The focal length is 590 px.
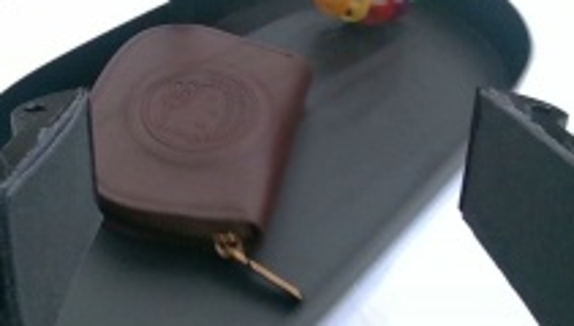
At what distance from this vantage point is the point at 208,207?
21.1 centimetres

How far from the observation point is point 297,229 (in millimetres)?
240

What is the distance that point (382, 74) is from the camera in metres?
0.31

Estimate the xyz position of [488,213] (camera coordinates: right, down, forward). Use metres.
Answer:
(0.035, 0.009, 0.108)

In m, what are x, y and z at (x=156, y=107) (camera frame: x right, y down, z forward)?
(-0.054, -0.023, 0.237)

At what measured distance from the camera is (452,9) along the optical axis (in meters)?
0.34

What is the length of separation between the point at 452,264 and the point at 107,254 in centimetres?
13.3

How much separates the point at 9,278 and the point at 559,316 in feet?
0.24

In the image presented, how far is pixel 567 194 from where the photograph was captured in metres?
0.09

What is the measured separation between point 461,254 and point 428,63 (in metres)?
0.12

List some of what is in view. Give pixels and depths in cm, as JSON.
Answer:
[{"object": "brown leather zip pouch", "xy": [197, 129], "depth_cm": 23.2}]

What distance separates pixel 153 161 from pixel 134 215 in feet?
0.07

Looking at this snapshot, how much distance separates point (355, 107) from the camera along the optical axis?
29.2 centimetres

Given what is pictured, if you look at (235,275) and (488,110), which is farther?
(235,275)

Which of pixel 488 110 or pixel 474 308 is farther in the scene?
pixel 474 308

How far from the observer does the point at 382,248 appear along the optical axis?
228 mm

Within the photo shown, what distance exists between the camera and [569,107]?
310mm

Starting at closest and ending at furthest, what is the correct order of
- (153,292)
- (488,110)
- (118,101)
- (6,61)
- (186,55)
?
(488,110) < (153,292) < (118,101) < (186,55) < (6,61)
